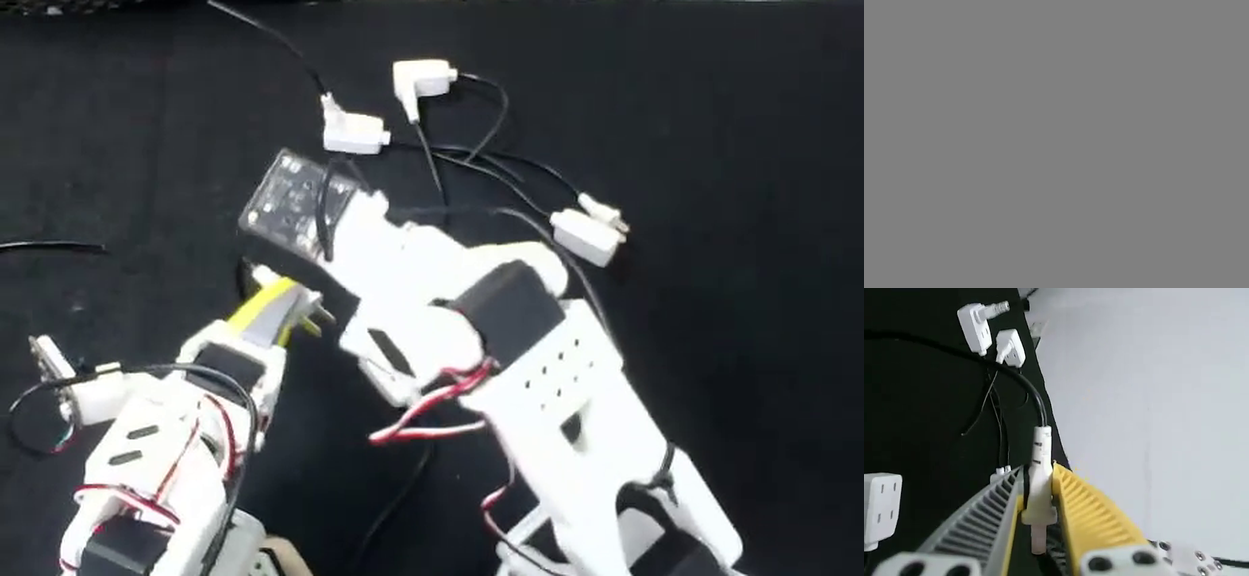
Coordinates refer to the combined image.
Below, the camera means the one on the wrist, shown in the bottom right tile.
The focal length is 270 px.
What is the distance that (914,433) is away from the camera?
0.26 meters

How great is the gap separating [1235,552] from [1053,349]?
2.806 ft

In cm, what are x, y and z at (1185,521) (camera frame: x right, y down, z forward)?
(34.2, 23.7, 74.4)

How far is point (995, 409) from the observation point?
0.37 metres

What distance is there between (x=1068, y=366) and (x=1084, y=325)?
19.1cm

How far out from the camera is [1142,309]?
102.5 cm

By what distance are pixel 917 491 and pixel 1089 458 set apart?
661mm

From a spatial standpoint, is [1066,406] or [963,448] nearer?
[963,448]

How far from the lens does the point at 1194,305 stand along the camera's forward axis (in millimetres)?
973

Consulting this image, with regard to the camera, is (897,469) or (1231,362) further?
(1231,362)

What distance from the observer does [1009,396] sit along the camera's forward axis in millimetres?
413

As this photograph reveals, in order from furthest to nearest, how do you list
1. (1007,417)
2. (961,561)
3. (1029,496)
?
(1007,417) > (1029,496) > (961,561)

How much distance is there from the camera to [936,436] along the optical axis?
0.959 feet

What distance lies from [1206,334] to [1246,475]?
476 mm

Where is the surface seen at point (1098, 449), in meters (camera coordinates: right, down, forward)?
(0.132, 0.056, 0.882)

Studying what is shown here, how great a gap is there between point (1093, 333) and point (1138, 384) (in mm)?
282

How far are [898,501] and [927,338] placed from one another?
161 mm

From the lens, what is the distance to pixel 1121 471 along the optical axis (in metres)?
0.84

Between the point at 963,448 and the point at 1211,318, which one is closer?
the point at 963,448

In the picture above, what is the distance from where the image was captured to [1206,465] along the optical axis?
2.542ft

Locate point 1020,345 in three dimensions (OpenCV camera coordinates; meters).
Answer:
(-0.050, -0.120, 0.378)

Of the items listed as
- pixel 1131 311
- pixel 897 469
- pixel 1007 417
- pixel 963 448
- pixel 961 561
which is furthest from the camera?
pixel 1131 311

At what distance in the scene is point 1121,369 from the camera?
957 mm
